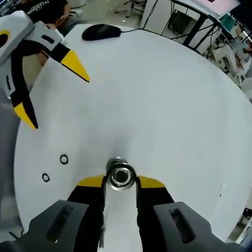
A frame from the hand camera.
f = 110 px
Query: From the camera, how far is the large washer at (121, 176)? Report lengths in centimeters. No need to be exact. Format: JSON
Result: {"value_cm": 12}
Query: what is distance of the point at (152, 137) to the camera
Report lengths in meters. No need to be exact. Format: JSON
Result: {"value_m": 0.20}
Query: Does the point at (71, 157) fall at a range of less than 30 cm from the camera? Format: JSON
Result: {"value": true}
